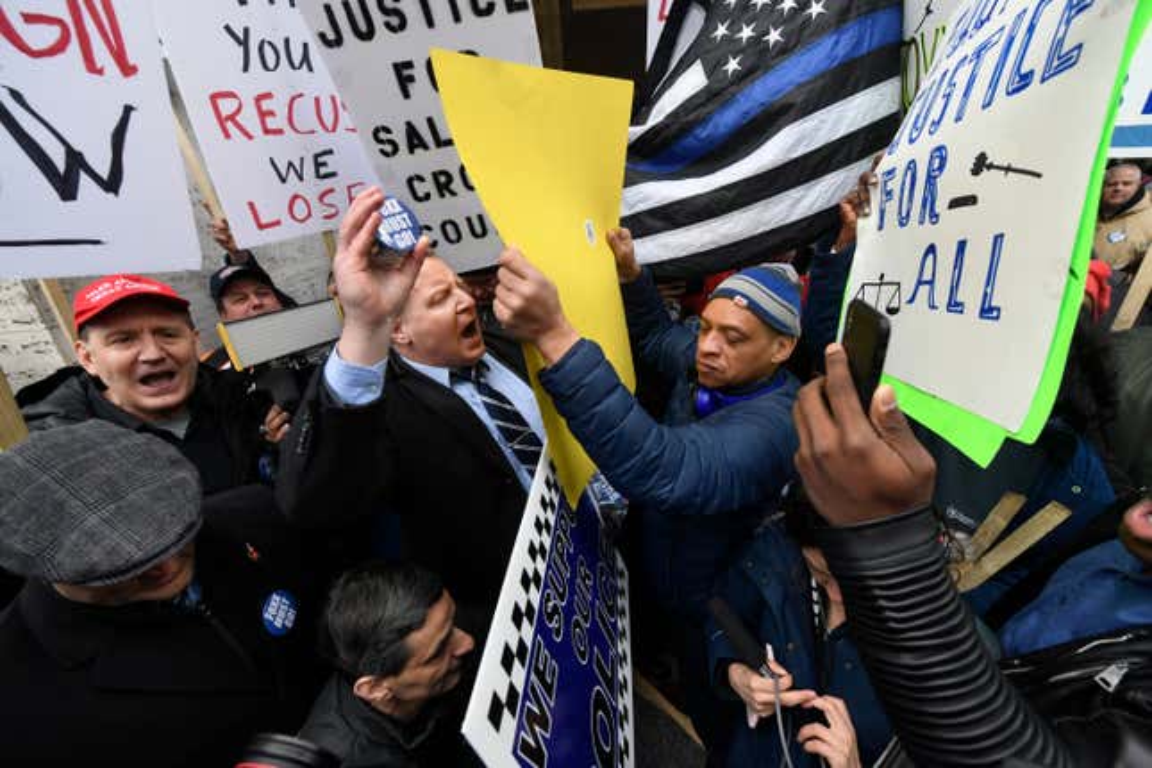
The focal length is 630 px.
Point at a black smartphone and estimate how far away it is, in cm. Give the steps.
Location: (865, 347)
Edges: (865, 302), (867, 413)
Size in pixels = √((867 − 865)² + (413 − 302)²) = 111 px
Real size ≈ 11.3 cm
Depth = focal length × real size ÷ size in pixels = 630 × 11.3 ÷ 111 = 64.1 cm
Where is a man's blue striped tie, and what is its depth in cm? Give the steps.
Location: (504, 418)
Edges: (468, 368), (538, 463)
Size in pixels = √((538 − 468)² + (463 − 368)²) = 118 px
Real size ≈ 24.5 cm
Depth = focal length × real size ÷ size in pixels = 630 × 24.5 ÷ 118 = 130.8 cm
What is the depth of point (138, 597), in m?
0.90
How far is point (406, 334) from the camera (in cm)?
124.5
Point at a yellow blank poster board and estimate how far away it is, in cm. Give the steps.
Location: (550, 197)
Edges: (518, 65), (579, 493)
Size in pixels = √((579 − 518)² + (493 − 65)²) = 432 px
Real size ≈ 64.4 cm
Depth = focal length × real size ÷ size in pixels = 630 × 64.4 ÷ 432 = 93.9 cm
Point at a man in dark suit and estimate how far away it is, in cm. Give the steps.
Location: (417, 418)
Edges: (359, 197), (474, 633)
Size in pixels = √((474 − 359)² + (633 − 197)²) = 451 px
Real size ≈ 86.7 cm
Depth = focal length × real size ÷ size in pixels = 630 × 86.7 ÷ 451 = 121.1 cm
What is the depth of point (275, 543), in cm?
114.5
